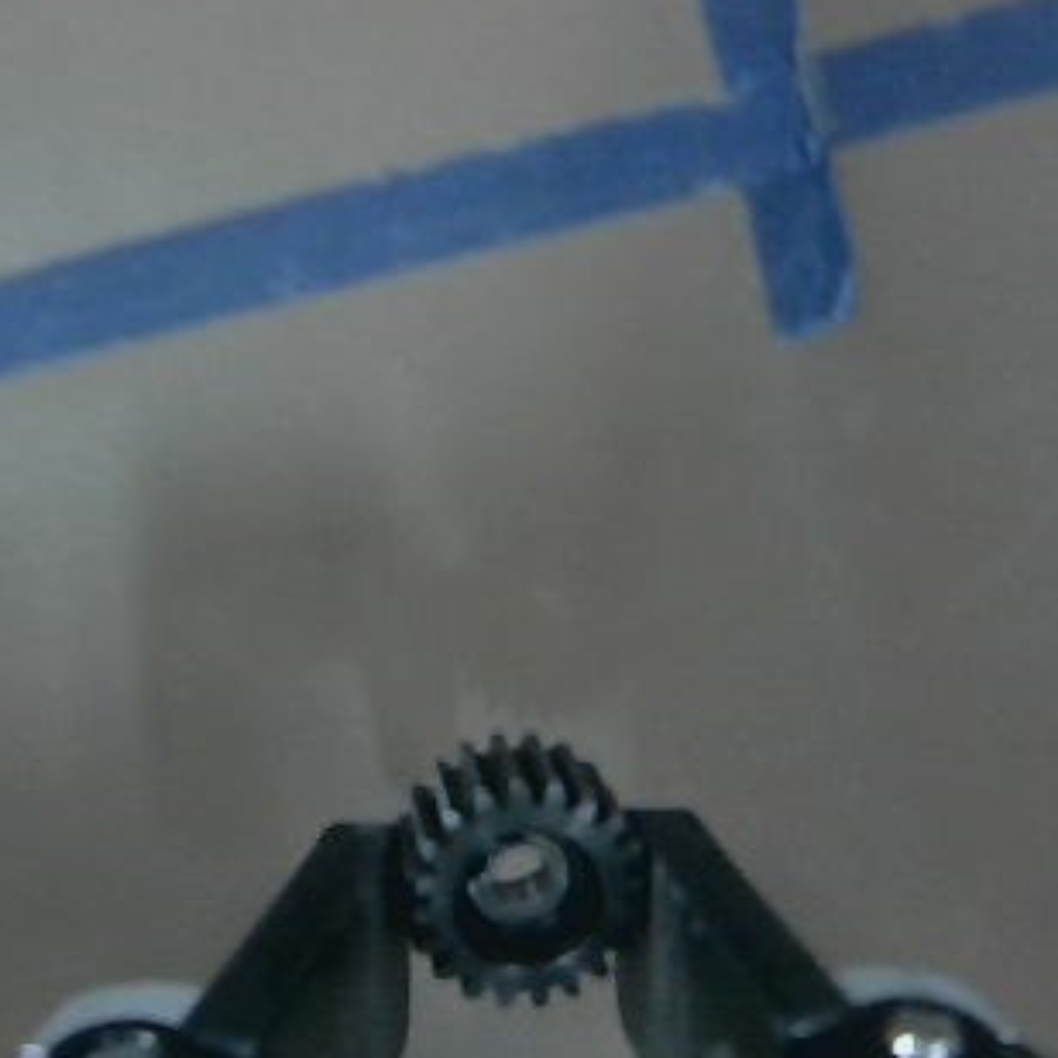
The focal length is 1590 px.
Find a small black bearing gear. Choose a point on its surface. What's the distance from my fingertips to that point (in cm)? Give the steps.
Where the fingertips would meet: pixel (503, 900), depth: about 16.0 cm
Small black bearing gear: pixel (520, 846), depth: about 14.3 cm
Ahead = object depth - fingertip depth = 14.3 - 16.0 = -1.7 cm
Right of the fingertips: about 0.0 cm
Down from the fingertips: about -1.1 cm
Distance = sqrt(ahead^2 + right^2 + down^2) = sqrt((-1.7)^2 + 0.0^2 + (-1.1)^2) = 2.0 cm
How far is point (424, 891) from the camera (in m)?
0.141
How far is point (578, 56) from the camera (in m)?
0.163
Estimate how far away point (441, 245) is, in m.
0.165
